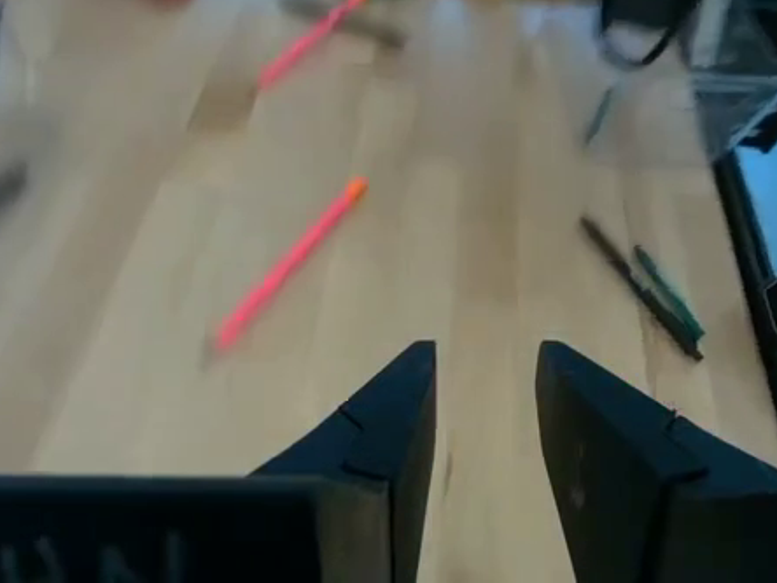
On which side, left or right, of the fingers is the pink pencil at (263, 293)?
left
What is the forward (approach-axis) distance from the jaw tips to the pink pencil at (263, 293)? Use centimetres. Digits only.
27.6
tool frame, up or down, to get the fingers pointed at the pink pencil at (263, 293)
down
